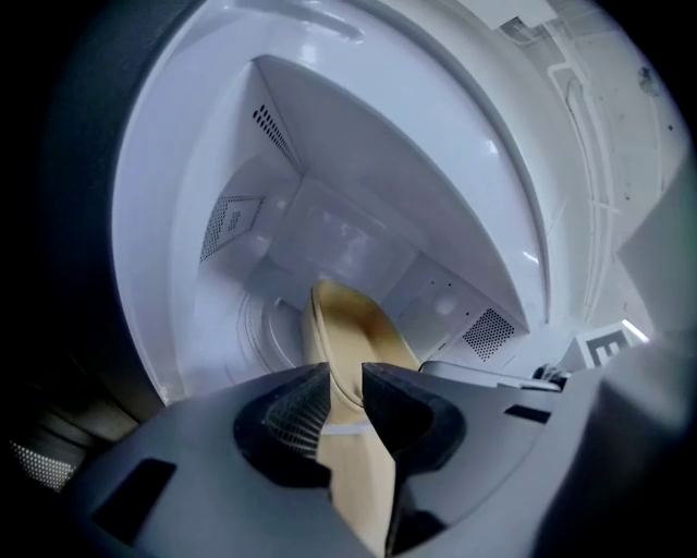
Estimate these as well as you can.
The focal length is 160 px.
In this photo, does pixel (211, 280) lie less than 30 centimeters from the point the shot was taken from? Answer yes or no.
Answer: Yes.
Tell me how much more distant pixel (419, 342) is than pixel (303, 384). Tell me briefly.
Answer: Approximately 19.3 centimeters.
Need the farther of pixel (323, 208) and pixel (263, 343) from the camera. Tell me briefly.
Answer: Pixel (323, 208) is the more distant one.
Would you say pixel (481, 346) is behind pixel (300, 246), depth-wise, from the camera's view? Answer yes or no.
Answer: No.
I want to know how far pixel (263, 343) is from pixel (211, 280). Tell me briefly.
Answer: Around 8.6 centimeters.
